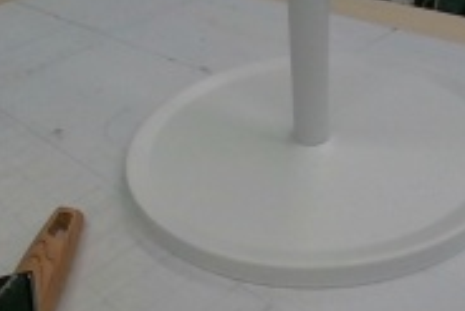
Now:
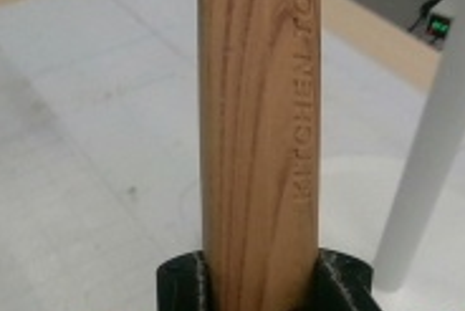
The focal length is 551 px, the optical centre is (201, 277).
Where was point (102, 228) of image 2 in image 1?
[29, 164]
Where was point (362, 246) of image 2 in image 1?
[282, 119]
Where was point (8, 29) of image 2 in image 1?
out of view
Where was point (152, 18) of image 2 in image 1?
[69, 13]
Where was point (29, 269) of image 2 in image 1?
out of view
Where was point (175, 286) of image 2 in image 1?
on the gripper
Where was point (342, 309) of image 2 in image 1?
on the gripper
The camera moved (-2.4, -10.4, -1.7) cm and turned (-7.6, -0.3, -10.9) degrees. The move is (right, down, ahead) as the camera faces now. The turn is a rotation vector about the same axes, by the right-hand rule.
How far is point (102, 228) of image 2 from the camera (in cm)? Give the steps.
Same point in image 1: (29, 164)
Lens distortion: small
With the camera's turn undone = (29, 164) rotated by (7.6, 0.3, 10.9) degrees = (58, 54)
Shift in y = 54 - 228 = -174 px
Pixels from centre = 54 - 277 = -223 px
Depth = (focal length * move down - pixels from centre * move ahead) / shift = (551 * (-10.4) - (-223) * (-1.7)) / (-174) = (-5730.4 - 379.1) / (-174) = -6109.5 / (-174) = 35.1 cm
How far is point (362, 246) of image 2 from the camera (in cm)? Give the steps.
Same point in image 1: (282, 119)
Lens distortion: small
With the camera's turn undone = (282, 119) rotated by (7.6, 0.3, 10.9) degrees = (326, 56)
Shift in y = 56 - 246 = -190 px
Pixels from centre = 56 - 277 = -221 px
Depth = (focal length * move down - pixels from centre * move ahead) / shift = (551 * (-10.4) - (-221) * (-1.7)) / (-190) = (-5730.4 - 375.7) / (-190) = -6106.1 / (-190) = 32.1 cm
